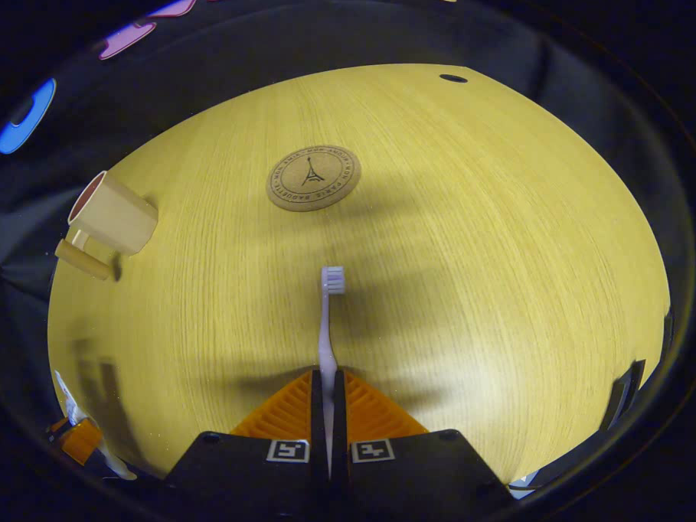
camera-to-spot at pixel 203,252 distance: 0.210 m
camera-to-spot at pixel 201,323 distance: 0.178 m
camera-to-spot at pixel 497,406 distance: 0.123 m
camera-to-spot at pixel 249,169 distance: 0.251 m
